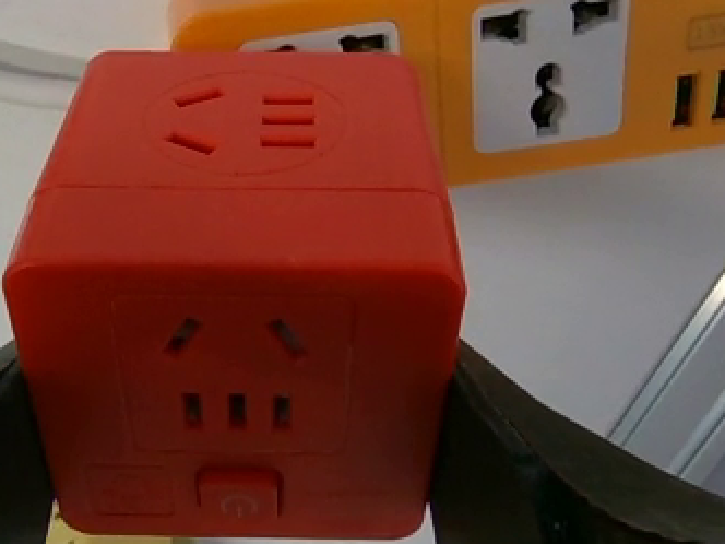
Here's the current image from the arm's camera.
[request] Looking at the picture, what's the actual width of the red cube plug at (234, 282)?
[A] 0.6 inches
[B] 2.3 inches
[C] 1.2 inches
[reply] [B]
[request] What's the depth to the red cube plug at (234, 282)?
[A] 16.2 inches
[B] 8.3 inches
[C] 2.2 inches
[D] 4.2 inches
[reply] [D]
